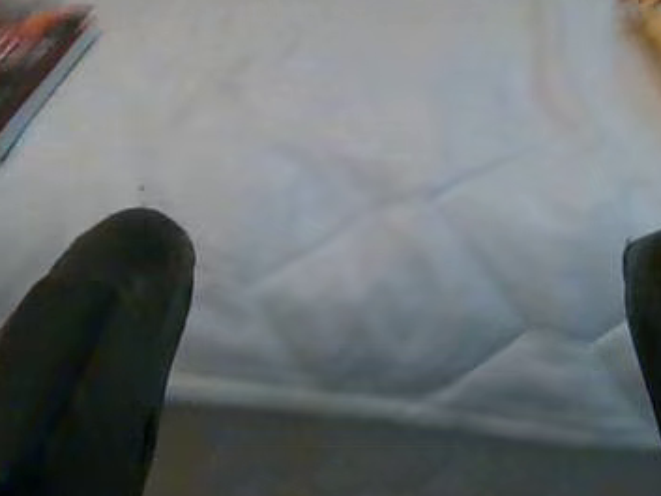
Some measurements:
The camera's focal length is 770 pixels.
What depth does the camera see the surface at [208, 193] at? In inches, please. 18.2
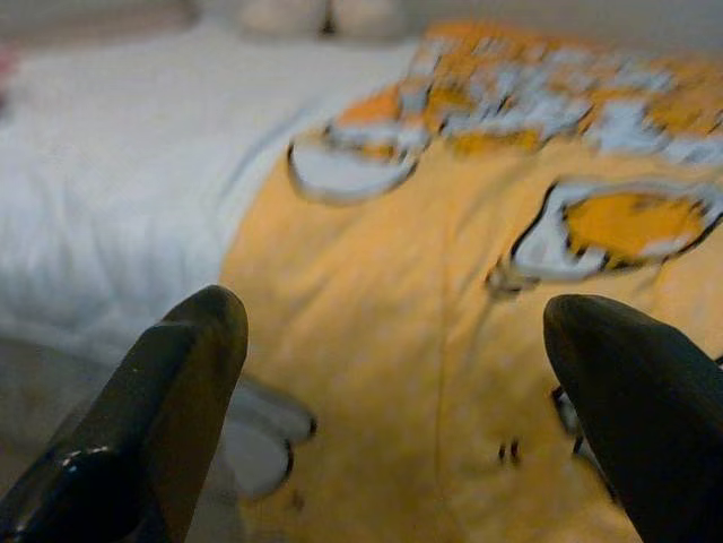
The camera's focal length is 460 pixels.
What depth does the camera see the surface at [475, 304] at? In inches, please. 13.7
